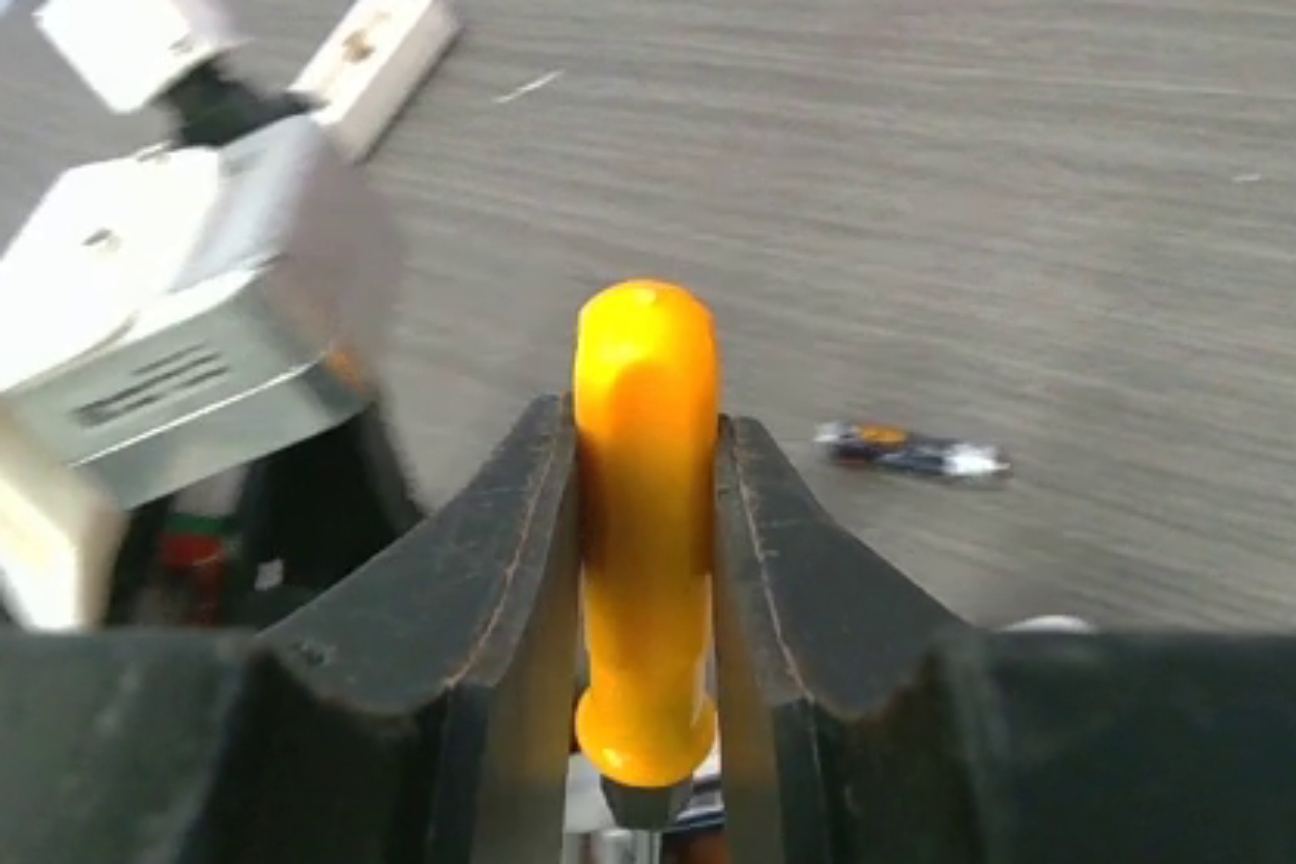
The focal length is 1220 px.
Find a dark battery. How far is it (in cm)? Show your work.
Location: (884, 445)
Opposite edges: (815, 437), (1009, 467)
Size in pixels = sqrt((1009 - 815)^2 + (467 - 437)^2) = 196 px
True size: about 4.6 cm
Distance = focal length * true size / size in pixels = 1220 * 4.6 / 196 = 28.6 cm
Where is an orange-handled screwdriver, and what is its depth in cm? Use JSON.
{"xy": [648, 358], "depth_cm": 12.5}
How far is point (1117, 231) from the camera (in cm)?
29.1
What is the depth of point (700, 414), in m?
0.129
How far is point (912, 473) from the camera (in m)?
0.281
